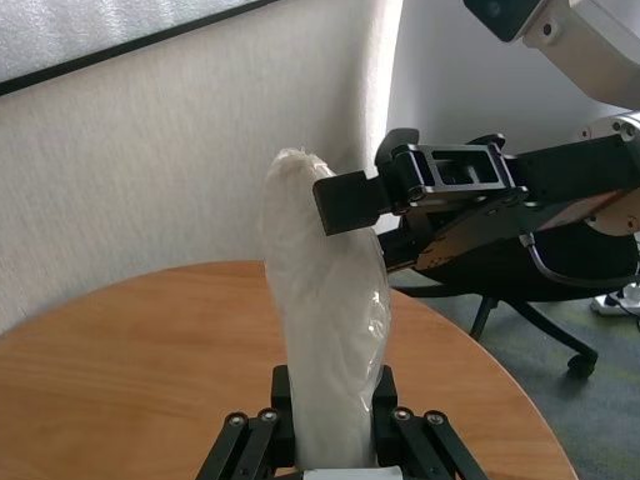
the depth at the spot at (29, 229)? 531 millimetres.
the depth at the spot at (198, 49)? 710 millimetres.
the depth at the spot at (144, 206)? 682 millimetres.
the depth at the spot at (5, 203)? 500 millimetres.
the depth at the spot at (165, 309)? 543 millimetres.
